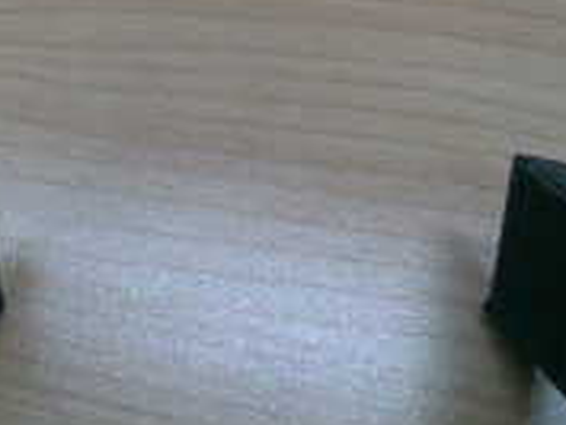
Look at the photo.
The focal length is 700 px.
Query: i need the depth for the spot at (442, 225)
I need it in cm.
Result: 11.3 centimeters
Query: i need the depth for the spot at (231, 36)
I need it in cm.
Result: 12.5 centimeters
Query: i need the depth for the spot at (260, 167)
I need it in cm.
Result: 11.4 centimeters
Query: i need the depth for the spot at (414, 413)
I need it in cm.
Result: 10.1 centimeters
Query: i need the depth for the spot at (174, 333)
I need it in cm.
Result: 10.1 centimeters
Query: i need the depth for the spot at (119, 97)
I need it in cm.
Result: 11.6 centimeters
